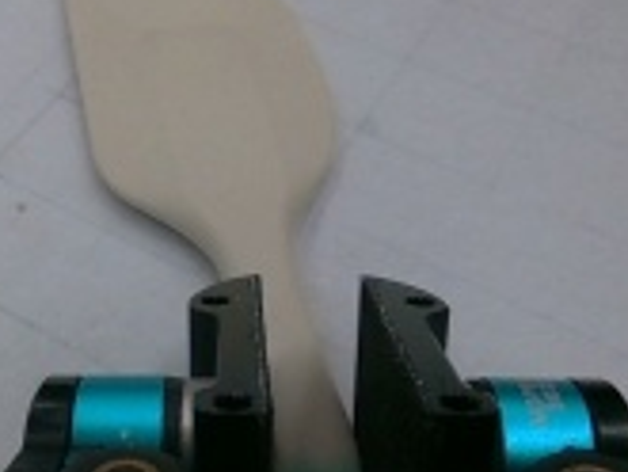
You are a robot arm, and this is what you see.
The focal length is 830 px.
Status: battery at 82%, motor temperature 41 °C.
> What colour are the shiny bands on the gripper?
Bright blue
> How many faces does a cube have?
Six
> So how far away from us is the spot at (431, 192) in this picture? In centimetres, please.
13.7 centimeters
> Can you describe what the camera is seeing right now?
A beige spatula lies on a pale grey surface marked with faint lines. The gripper's two black jaws are at the bottom of the view, on either side of the narrow part of the spatula. The image is a little blurry.
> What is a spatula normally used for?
Stirring, scraping or turning food
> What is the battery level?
The battery is at 82%.
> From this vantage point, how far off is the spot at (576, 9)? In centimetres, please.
16.8 centimeters
